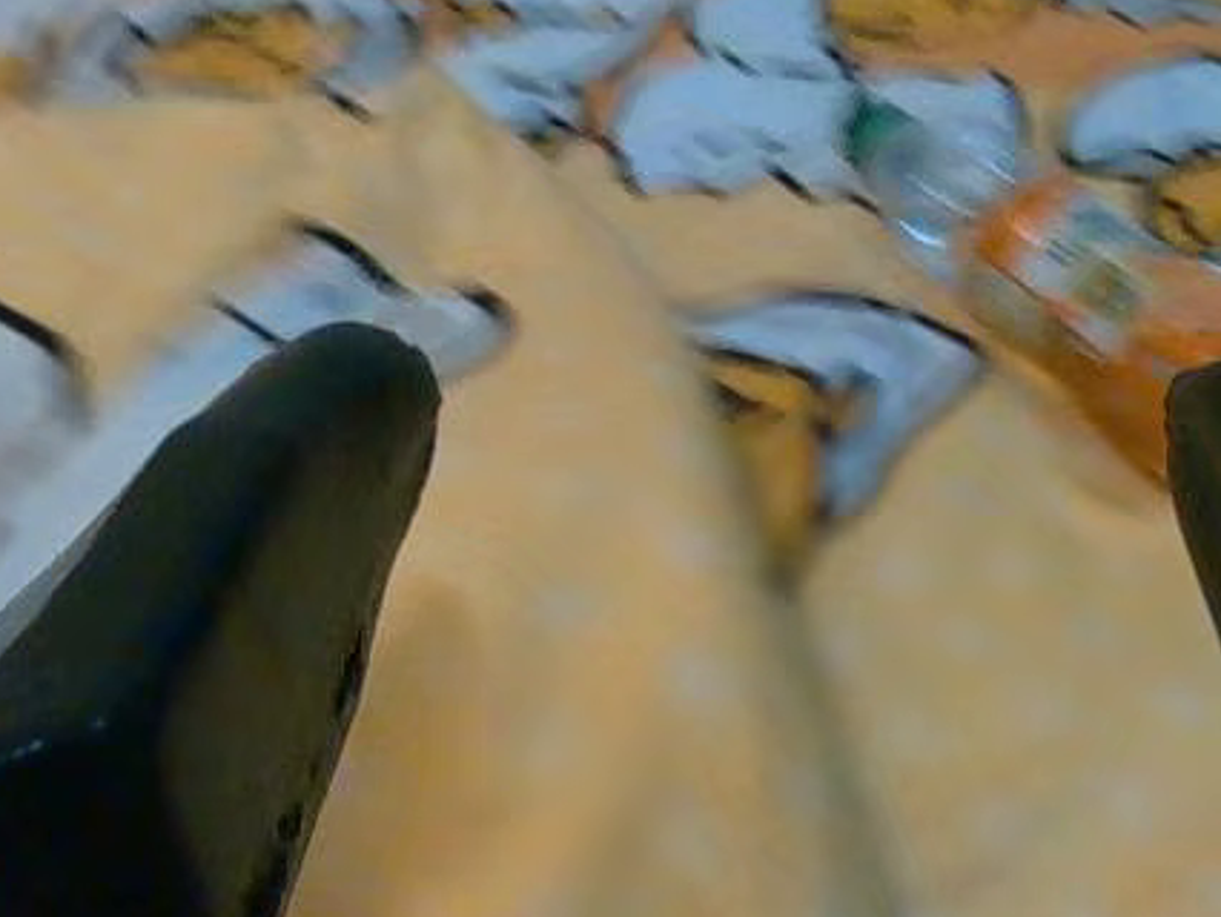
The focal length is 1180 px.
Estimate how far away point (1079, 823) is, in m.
0.243
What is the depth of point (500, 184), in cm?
37.4
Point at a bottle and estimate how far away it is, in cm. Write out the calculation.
Pixel: (1067, 285)
Endpoints: (989, 342), (1107, 205)
Apparent span = √((1107 − 989)² + (342 − 205)²) = 181 px
True span ≈ 5.4 cm
Depth = focal length × true span ÷ apparent span = 1180 × 5.4 ÷ 181 = 35.2 cm
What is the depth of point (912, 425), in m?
0.335
